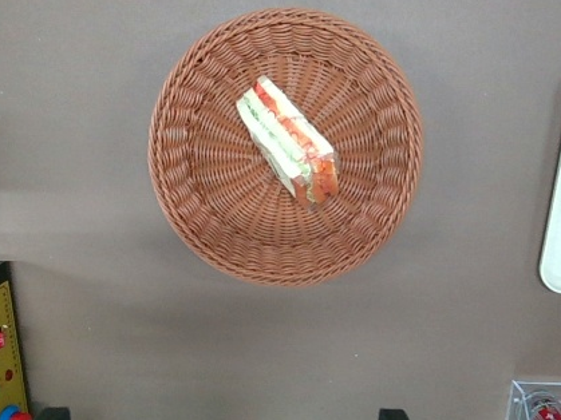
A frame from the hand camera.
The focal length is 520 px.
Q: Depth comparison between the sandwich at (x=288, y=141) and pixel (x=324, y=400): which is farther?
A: Pixel (x=324, y=400), it's more distant.
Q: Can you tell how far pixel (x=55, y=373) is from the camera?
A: About 26.7 inches.
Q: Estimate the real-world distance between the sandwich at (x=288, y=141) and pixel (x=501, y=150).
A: I get 10.6 inches.
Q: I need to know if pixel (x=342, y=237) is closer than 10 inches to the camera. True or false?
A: False
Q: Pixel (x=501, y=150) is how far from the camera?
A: About 24.0 inches from the camera.
